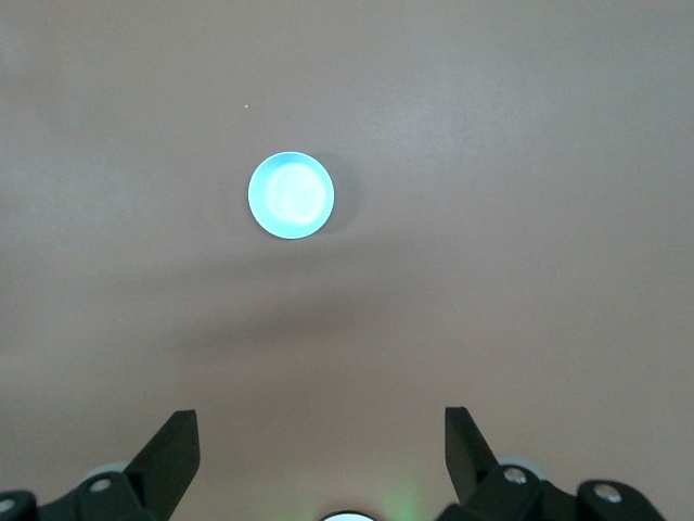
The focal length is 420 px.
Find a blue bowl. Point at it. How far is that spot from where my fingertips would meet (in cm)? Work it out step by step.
Where the fingertips would meet: at (322, 415), depth ≈ 16.4 cm
Blue bowl: at (290, 194), depth ≈ 60.4 cm
Forward = object depth − fingertip depth = 60.4 − 16.4 = 44.0 cm
Right of the fingertips ≈ -7.5 cm
Down from the fingertips ≈ -15.7 cm
Straight-line distance = √(forward² + right² + down²) = √(44.0² + (-7.5)² + (-15.7)²) = 47.3 cm
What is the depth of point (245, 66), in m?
0.58
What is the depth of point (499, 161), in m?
0.59
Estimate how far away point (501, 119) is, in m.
0.58
